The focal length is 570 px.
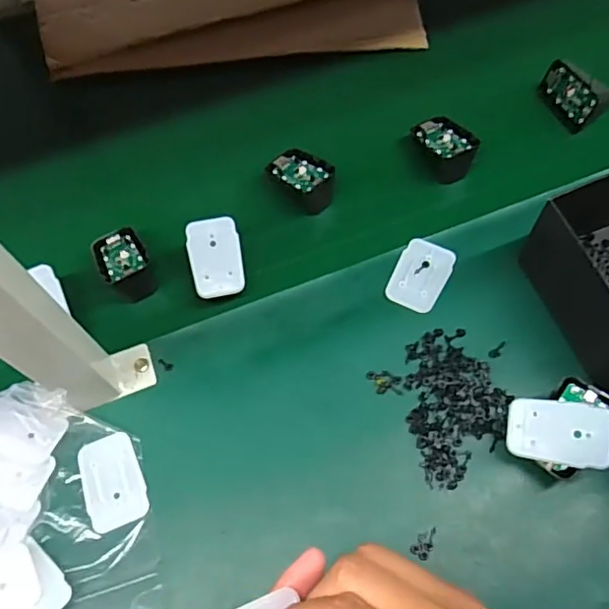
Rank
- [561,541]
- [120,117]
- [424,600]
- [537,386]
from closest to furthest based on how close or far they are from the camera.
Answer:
[424,600], [561,541], [537,386], [120,117]

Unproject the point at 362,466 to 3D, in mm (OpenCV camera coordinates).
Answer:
(45, 127, 438)

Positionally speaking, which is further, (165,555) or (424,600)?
(165,555)

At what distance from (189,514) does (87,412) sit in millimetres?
118

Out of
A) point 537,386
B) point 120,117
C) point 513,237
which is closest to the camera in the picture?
point 537,386

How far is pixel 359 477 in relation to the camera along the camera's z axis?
1.426ft

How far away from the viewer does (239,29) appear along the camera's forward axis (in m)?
0.66

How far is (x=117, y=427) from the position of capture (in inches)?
17.69

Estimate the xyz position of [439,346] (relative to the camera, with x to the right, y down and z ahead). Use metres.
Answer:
(0.112, 0.035, 0.468)

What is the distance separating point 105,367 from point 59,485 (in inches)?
3.80

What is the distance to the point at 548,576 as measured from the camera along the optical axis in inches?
15.49

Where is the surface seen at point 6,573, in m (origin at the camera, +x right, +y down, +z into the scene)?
(-0.211, 0.190, 0.395)

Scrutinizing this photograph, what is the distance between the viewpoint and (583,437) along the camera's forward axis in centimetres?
39.8

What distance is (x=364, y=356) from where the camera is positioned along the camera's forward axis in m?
0.47

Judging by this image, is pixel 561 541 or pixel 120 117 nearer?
pixel 561 541

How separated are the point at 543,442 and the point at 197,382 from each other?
10.67 inches

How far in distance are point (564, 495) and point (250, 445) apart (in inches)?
9.44

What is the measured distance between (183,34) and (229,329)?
382mm

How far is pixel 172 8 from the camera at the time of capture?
0.67 m

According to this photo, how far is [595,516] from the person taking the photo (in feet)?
1.35

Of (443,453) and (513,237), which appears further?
(513,237)

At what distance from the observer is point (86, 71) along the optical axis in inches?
25.65

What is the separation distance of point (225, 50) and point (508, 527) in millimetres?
566
